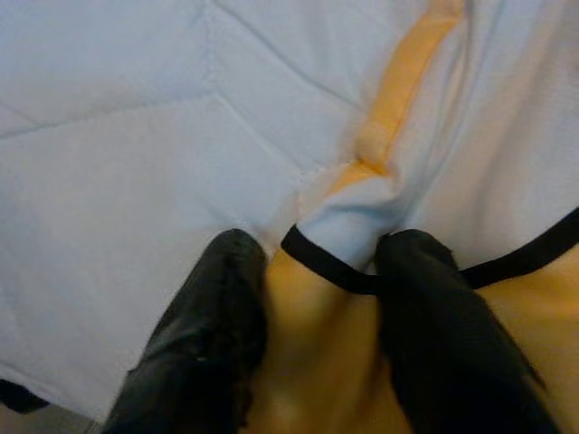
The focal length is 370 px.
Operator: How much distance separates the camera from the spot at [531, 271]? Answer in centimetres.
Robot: approximately 8.7 centimetres
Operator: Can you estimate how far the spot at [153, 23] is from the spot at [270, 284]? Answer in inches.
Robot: approximately 3.2 inches
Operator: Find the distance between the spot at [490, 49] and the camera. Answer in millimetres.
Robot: approximately 90 millimetres
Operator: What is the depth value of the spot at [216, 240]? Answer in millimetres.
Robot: approximately 93 millimetres
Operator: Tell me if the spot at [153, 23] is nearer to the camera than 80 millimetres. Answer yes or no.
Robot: no
